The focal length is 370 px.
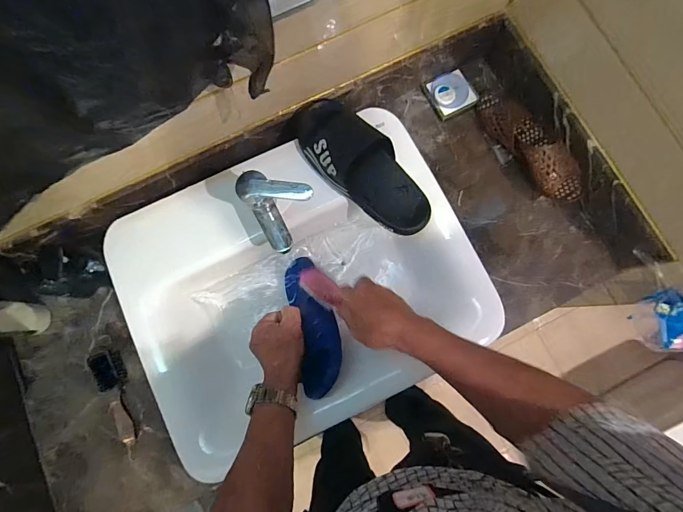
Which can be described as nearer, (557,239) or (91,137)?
(91,137)

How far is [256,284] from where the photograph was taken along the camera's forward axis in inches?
27.15

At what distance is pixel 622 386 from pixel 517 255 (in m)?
1.04

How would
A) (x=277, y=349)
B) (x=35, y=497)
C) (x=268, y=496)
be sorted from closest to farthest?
(x=268, y=496) → (x=277, y=349) → (x=35, y=497)

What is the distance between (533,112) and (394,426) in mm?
994

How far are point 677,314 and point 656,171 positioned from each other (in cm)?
25.9

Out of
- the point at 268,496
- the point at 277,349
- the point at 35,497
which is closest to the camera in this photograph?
the point at 268,496

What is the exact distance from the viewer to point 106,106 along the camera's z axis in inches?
14.43

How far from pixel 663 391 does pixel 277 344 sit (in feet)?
4.77

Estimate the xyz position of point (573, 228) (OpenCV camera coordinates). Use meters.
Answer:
(0.453, -0.054, 0.731)

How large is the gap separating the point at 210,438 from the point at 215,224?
0.35 m

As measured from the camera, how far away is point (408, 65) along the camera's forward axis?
2.246 feet

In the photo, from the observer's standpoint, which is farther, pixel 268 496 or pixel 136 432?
pixel 136 432

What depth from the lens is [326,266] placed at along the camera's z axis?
71.2 cm

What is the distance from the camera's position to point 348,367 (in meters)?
0.56

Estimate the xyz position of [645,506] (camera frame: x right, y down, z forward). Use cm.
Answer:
(19.5, 16.1, 24.0)

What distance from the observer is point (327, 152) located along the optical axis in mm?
571

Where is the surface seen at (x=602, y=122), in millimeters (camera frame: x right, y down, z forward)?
(465, -237, 664)

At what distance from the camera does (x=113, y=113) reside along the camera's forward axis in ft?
1.24

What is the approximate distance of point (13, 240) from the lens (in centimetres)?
59.9

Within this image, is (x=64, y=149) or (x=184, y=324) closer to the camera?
(x=64, y=149)

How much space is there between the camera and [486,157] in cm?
75.0

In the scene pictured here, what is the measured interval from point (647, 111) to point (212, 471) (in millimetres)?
816
